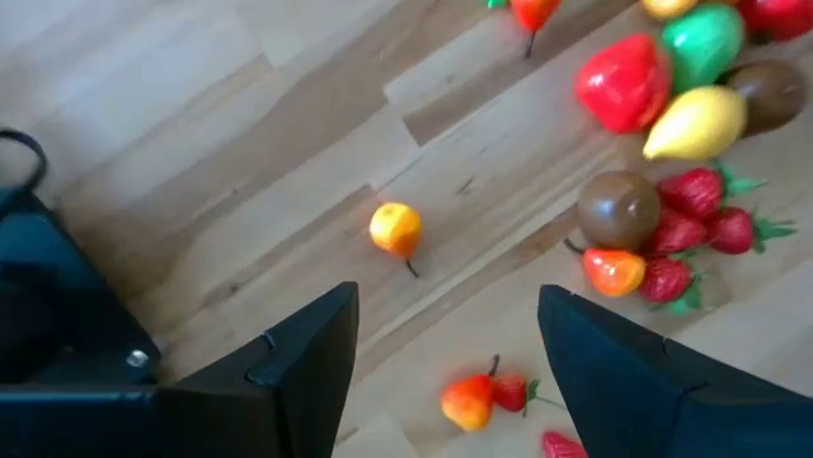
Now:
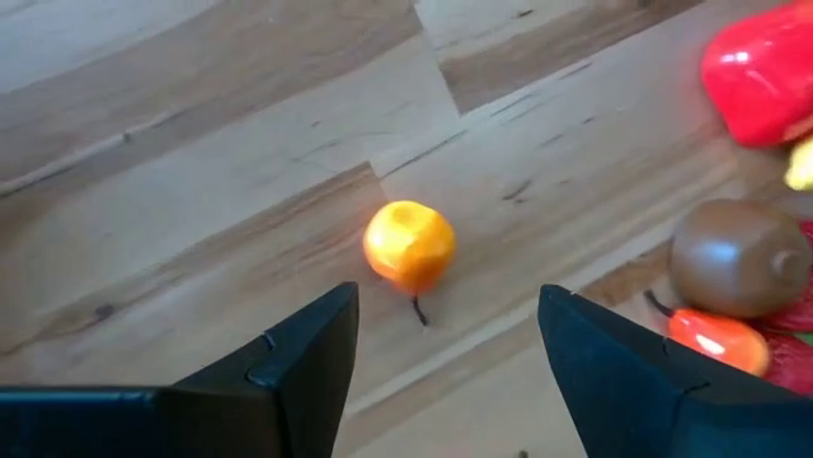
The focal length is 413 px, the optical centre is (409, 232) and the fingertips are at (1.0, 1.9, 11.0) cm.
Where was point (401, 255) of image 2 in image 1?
[389, 236]
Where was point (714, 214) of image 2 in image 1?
[599, 183]
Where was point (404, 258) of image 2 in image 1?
[391, 238]
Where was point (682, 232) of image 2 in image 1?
[583, 197]
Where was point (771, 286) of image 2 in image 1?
[634, 224]
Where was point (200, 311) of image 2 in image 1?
[283, 282]
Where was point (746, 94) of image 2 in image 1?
[606, 102]
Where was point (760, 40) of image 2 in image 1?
[610, 66]
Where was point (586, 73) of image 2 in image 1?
[495, 107]
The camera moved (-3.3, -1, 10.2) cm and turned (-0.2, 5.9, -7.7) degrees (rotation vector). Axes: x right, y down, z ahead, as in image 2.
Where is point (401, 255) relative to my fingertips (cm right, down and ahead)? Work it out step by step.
Same point in image 1: (389, 236)
Lens distortion: small
Without the rotation = (389, 236) rotated by (0.2, -5.9, 7.7) degrees = (346, 229)
Shift in x = 346 - 401 = -55 px
Pixels from centre = 346 - 409 = -63 px
Depth = (focal length * move right - pixels from centre * move ahead) / shift = (413 * (-3.3) - (-63) * 10.2) / (-55) = (-1362.9 - (-642.6)) / (-55) = -720.3 / (-55) = 13.1 cm
Right of the camera = (x - centre x) * depth / focal length = (401 - 409) * 13.1 / 413 = -0.3 cm
Down from the camera = (y - centre y) * depth / focal length = (255 - 232) * 13.1 / 413 = 0.7 cm
Offset = (right, down, depth) - fingertips = (-0.3, 0.7, 13.1) - (1.0, 1.9, 11.0) = (-1.3, -1.2, 2.1) cm
If I closed now, would that point be between the fingertips? no
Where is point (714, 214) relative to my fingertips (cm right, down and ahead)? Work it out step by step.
Same point in image 1: (599, 183)
Lens distortion: small
Without the rotation = (599, 183) rotated by (0.2, -5.9, 7.7) degrees = (554, 206)
Shift in x = 554 - 714 = -160 px
Pixels from centre = 554 - 409 = 145 px
Depth = (focal length * move right - pixels from centre * move ahead) / shift = (413 * (-3.3) - 145 * 10.2) / (-160) = (-1362.9 - 1479) / (-160) = -2841.9 / (-160) = 17.8 cm
Right of the camera ~ 13.4 cm
Down from the camera ~ -0.8 cm
Offset = (right, down, depth) - fingertips = (13.4, -0.8, 17.8) - (1.0, 1.9, 11.0) = (12.4, -2.7, 6.8) cm
If I closed now, would that point be between the fingertips? no
